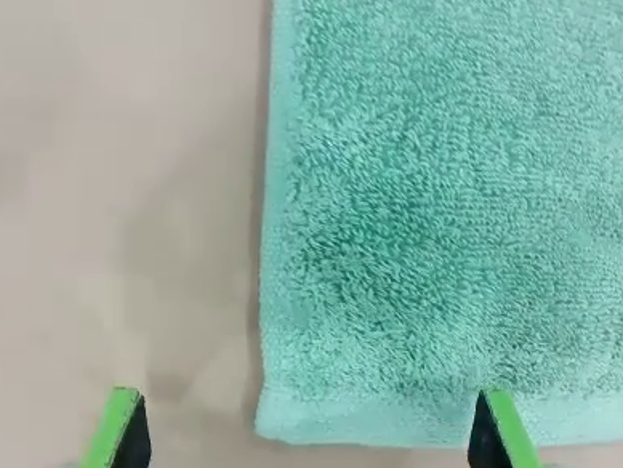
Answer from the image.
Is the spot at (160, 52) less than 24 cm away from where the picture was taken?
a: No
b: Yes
b
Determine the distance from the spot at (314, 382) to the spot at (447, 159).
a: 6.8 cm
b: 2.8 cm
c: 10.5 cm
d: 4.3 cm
a
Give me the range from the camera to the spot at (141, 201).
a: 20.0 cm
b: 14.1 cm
b
